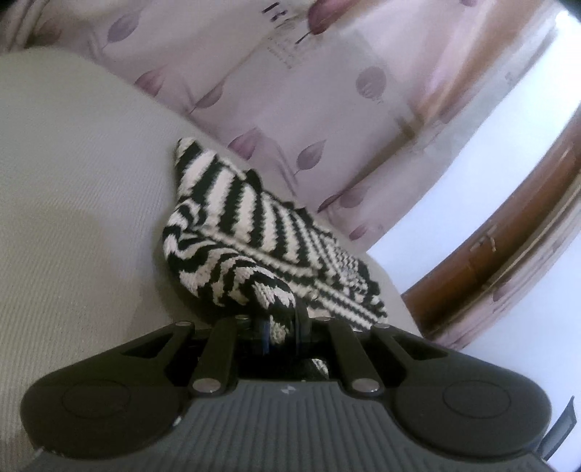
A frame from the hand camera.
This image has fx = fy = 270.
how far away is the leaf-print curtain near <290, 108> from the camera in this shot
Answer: 527 millimetres
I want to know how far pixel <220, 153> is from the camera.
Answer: 494 millimetres
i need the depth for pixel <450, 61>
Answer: 474 millimetres
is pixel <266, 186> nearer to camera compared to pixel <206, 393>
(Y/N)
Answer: N
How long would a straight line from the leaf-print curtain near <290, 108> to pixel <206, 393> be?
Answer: 574 millimetres
